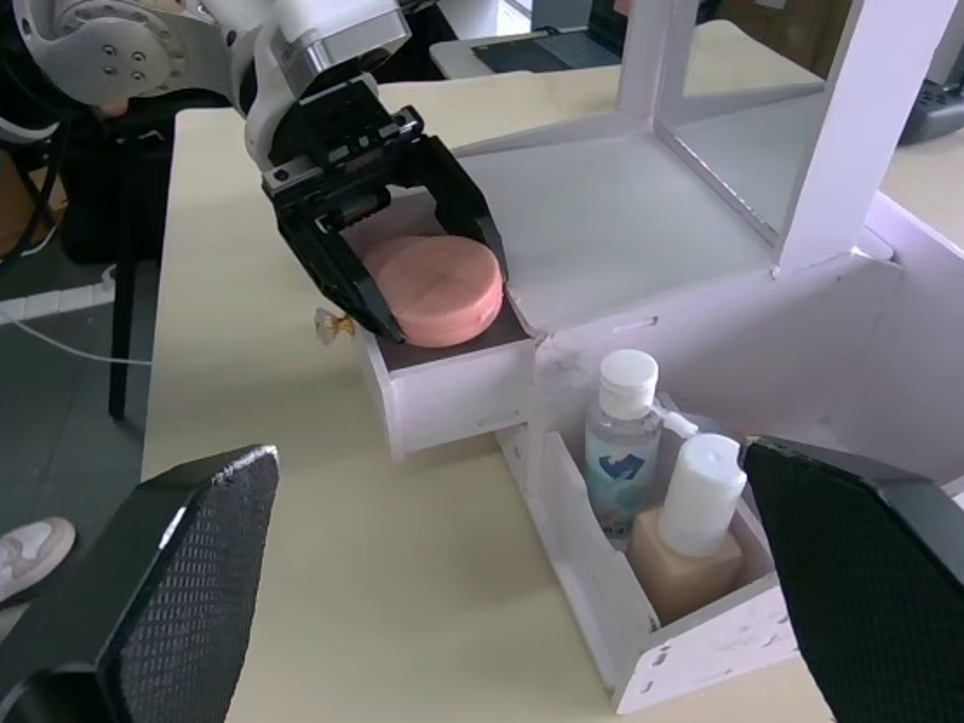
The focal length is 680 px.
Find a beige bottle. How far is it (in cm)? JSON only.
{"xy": [683, 551], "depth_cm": 25.5}
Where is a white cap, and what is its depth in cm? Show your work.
Position in the image: (707, 485)
Opposite edges: (671, 486), (736, 506)
Size in pixels = √((736 − 671)² + (506 − 486)²) = 68 px
Real size ≈ 2.4 cm
Distance = focal length × real size ÷ size in pixels = 680 × 2.4 ÷ 68 = 24.0 cm
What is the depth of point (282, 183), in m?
0.283
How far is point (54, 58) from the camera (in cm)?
32.2
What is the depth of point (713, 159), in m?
0.358
